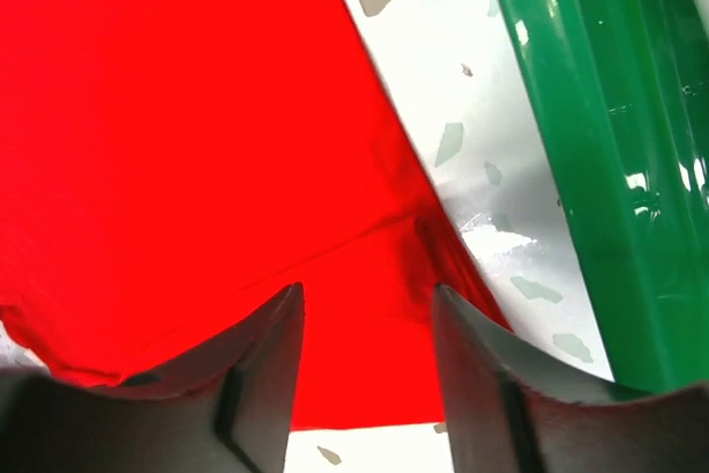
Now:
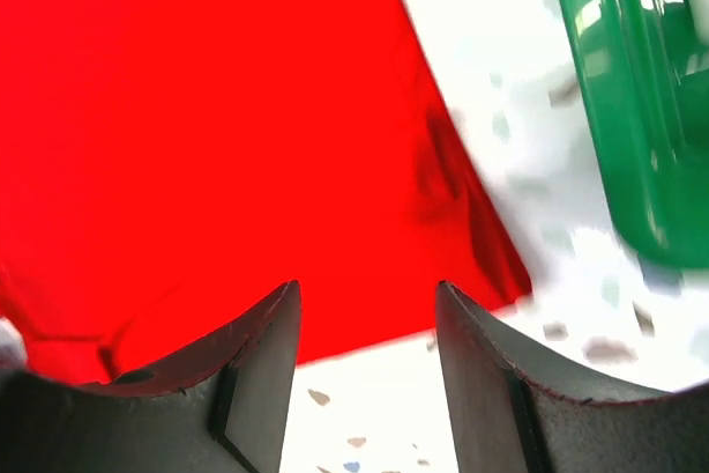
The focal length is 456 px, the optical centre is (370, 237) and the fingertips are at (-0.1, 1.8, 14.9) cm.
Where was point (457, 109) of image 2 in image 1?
[451, 198]
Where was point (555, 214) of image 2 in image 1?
[563, 322]
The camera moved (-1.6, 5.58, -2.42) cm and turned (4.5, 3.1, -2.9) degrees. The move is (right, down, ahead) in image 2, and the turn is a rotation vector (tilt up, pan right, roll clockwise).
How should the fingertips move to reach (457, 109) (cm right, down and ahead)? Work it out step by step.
Match in image 1: (451, 198)
Lens distortion: small
With the camera's turn undone = (451, 198) rotated by (-4.5, -3.1, 2.9) degrees = (426, 238)
Disparity in y = 238 - 109 = 129 px
Pixels from centre = 238 - 237 = 1 px
Depth = (focal length * move down - pixels from centre * move ahead) / disparity = (456 * 5.58 - 1 * (-2.42)) / 129 = (2544.48 - (-2.42)) / 129 = 2546.9 / 129 = 19.7 cm
Right of the camera = (x - centre x) * depth / focal length = (457 - 370) * 19.7 / 456 = 3.8 cm
Down from the camera = (y - centre y) * depth / focal length = (109 - 237) * 19.7 / 456 = -5.5 cm
From the fingertips = (right, down, depth) - fingertips = (3.8, -5.5, 19.7) - (-0.1, 1.8, 14.9) = (3.9, -7.3, 4.8) cm
Between the fingers? no
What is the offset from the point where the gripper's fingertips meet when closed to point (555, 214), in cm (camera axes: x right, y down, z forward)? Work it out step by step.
Match in image 1: (563, 322)
Lens distortion: small
With the camera's turn undone = (563, 322) rotated by (-4.5, -3.1, 2.9) degrees = (532, 367)
Disparity in y = 367 - 214 = 153 px
Pixels from centre = 367 - 237 = 130 px
Depth = (focal length * move down - pixels from centre * move ahead) / disparity = (456 * 5.58 - 130 * (-2.42)) / 153 = (2544.48 - (-314.6)) / 153 = 2859.08 / 153 = 18.7 cm
Right of the camera = (x - centre x) * depth / focal length = (555 - 370) * 18.7 / 456 = 7.6 cm
Down from the camera = (y - centre y) * depth / focal length = (214 - 237) * 18.7 / 456 = -0.9 cm
From the fingertips = (right, down, depth) - fingertips = (7.6, -0.9, 18.7) - (-0.1, 1.8, 14.9) = (7.7, -2.7, 3.8) cm
Between the fingers? no
